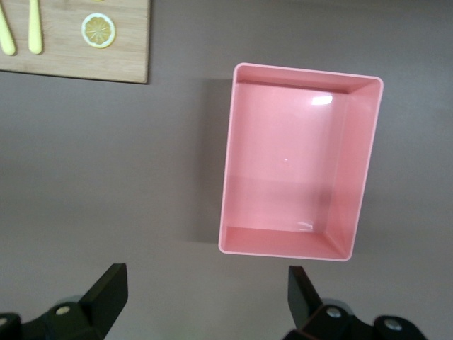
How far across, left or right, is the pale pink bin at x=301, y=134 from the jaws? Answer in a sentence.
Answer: The horizontal offset in the image from the tool tip to the pale pink bin at x=301, y=134 is 0.160 metres to the right.
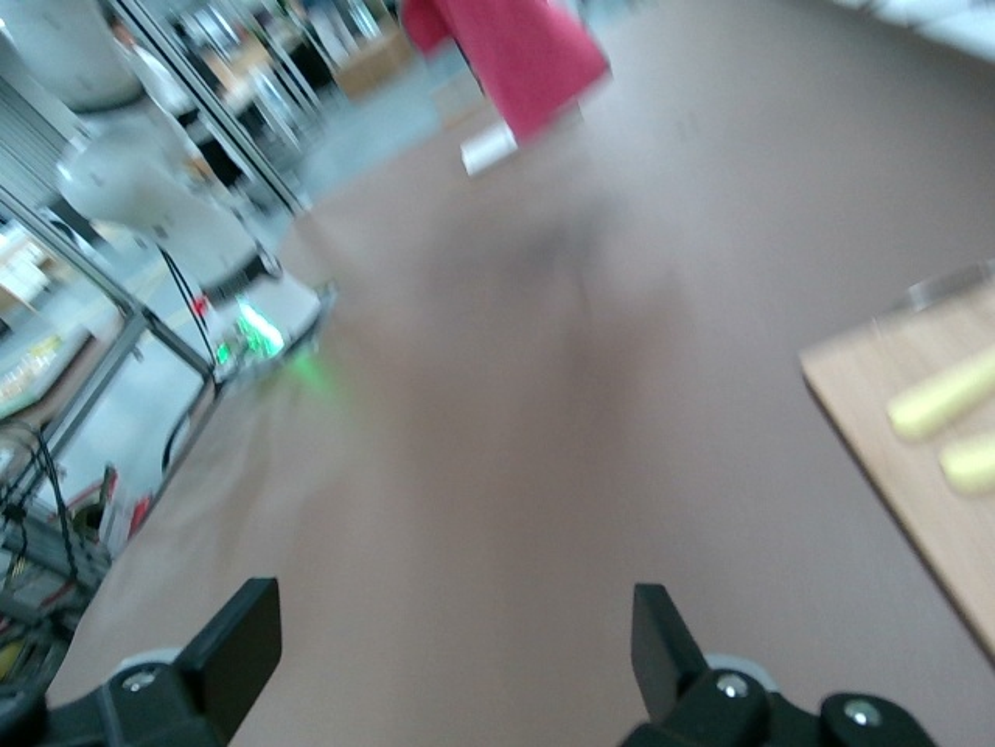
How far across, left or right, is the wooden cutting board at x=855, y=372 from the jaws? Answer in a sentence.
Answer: The horizontal offset in the image from the tool tip to the wooden cutting board at x=855, y=372 is 0.278 metres to the right.
